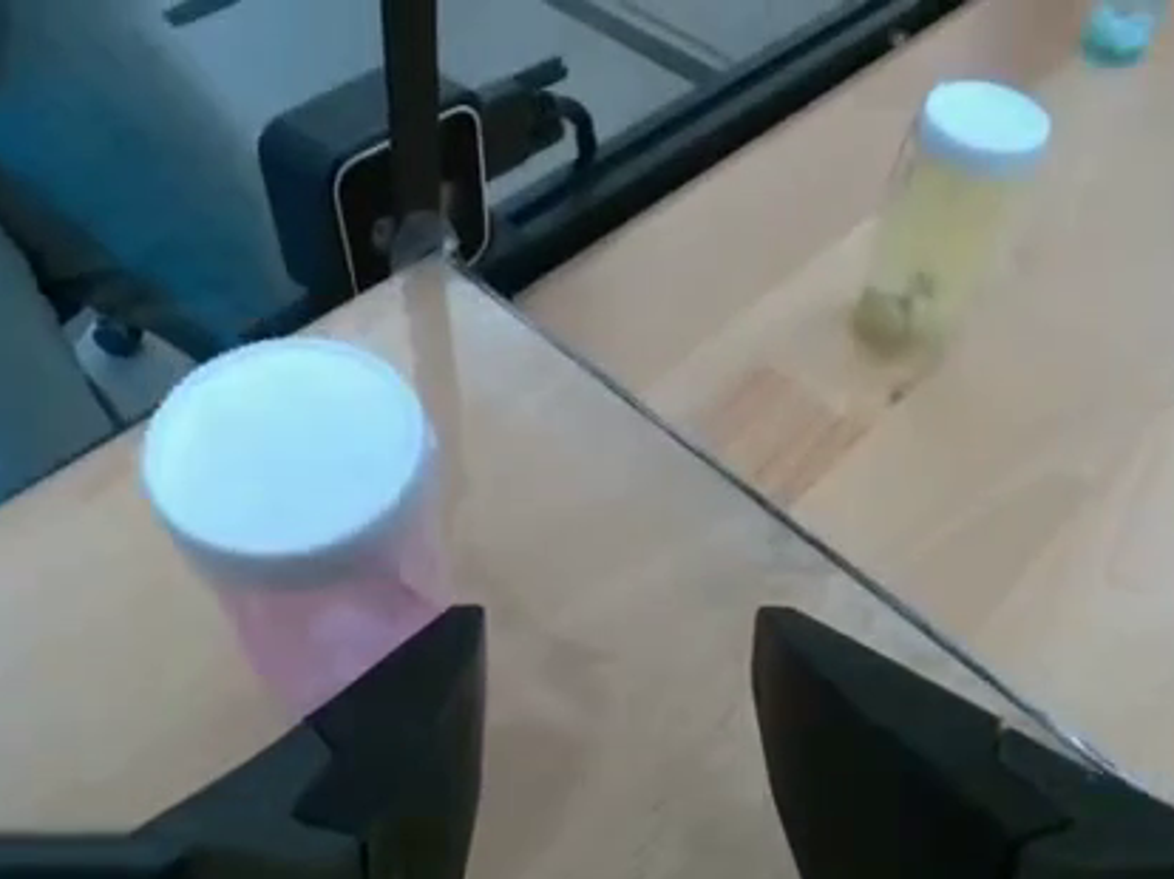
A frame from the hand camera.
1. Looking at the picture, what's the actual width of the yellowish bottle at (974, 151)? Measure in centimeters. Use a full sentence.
The real-world width of the yellowish bottle at (974, 151) is close to 3 cm.
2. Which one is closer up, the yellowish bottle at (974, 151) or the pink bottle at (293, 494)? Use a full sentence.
Weighing the yellowish bottle at (974, 151) against the pink bottle at (293, 494) for camera distance, the nearer is the pink bottle.
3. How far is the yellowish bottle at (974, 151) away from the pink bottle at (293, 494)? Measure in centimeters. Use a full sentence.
Between the yellowish bottle at (974, 151) and the pink bottle at (293, 494), the distance is 18 cm.
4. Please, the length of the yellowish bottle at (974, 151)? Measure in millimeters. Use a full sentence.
The length of the yellowish bottle at (974, 151) is about 69 mm.
